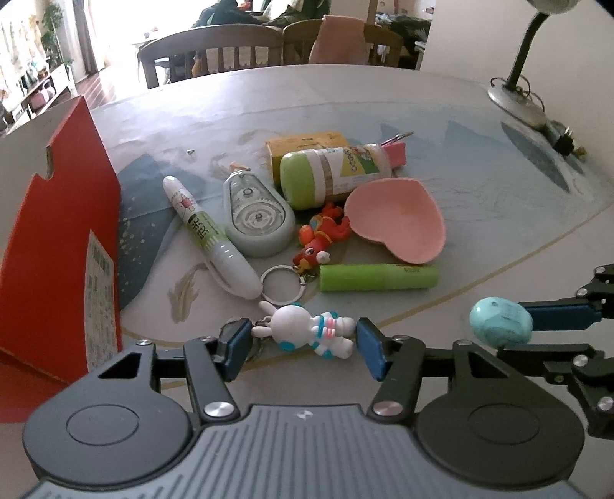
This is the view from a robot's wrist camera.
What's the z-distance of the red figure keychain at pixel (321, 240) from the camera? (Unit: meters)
0.191 meters.
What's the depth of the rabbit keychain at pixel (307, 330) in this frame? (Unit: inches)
5.9 inches.
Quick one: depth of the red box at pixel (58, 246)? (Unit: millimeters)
106 millimeters.
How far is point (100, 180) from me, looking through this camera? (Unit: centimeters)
18.2 centimeters.
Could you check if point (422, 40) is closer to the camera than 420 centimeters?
Yes.
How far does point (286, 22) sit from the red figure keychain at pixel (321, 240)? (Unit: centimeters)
180.8 centimeters.
